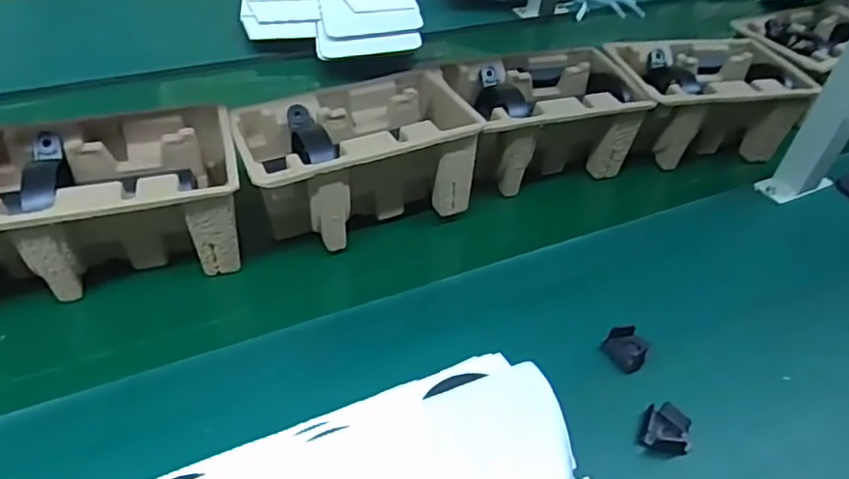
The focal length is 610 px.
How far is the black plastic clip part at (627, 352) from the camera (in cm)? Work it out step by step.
Opposite edges: (610, 330), (642, 365)
Physical span ≈ 4.1 cm
Span in the image = √((642 - 610)² + (365 - 330)²) = 47 px
Depth = focal length × physical span / span in the image = 610 × 4.1 / 47 = 53.2 cm
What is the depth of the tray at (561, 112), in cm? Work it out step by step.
Opposite edges: (479, 136), (655, 103)
Physical span ≈ 21.1 cm
Span in the image = √((655 - 479)² + (136 - 103)²) = 179 px
Depth = focal length × physical span / span in the image = 610 × 21.1 / 179 = 71.9 cm
